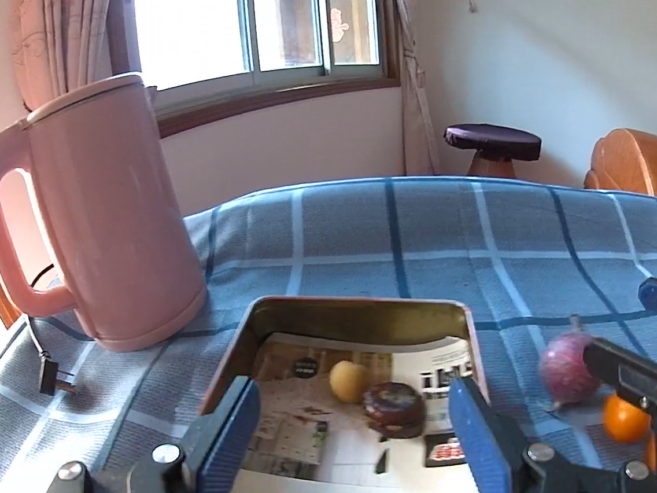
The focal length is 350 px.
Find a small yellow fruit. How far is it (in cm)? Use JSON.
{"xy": [351, 378], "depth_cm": 21.4}
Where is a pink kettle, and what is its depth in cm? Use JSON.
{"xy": [88, 153], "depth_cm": 19.1}
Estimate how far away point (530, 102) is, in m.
1.913
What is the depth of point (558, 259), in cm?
34.3
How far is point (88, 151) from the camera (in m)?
0.191
